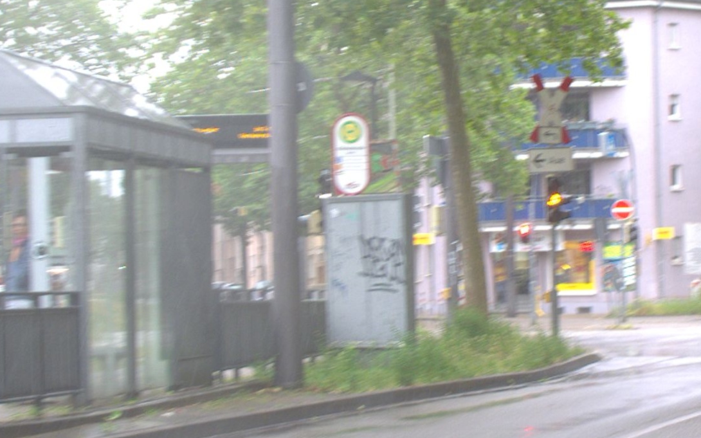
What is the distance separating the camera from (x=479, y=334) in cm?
3245

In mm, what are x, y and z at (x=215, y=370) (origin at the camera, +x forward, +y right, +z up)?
(22115, -1362, -1511)

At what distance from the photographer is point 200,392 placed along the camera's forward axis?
851 inches

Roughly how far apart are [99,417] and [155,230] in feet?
8.82

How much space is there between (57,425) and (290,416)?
4258 mm

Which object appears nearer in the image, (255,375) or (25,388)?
(25,388)

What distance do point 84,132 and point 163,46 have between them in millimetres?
61236

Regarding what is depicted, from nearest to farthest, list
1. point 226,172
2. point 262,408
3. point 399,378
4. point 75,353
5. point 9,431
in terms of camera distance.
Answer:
point 9,431 < point 75,353 < point 262,408 < point 226,172 < point 399,378

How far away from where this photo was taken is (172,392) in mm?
20720

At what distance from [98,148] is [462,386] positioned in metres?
8.77

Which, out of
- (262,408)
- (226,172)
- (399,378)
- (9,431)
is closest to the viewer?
(9,431)

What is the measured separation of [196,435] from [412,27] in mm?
14677

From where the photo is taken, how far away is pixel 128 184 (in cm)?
1950

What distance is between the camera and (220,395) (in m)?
21.8

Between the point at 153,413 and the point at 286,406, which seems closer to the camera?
the point at 153,413

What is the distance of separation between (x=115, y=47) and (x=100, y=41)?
57cm

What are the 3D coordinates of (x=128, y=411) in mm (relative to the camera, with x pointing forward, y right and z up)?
(18655, -1884, -1623)

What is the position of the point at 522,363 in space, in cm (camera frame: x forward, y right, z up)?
(3180, 248, -207)

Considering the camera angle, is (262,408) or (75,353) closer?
(75,353)

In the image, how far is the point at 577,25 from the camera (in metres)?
38.9

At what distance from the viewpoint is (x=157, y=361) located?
20212 millimetres

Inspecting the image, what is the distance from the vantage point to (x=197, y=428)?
1881 centimetres

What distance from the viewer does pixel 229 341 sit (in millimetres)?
22648
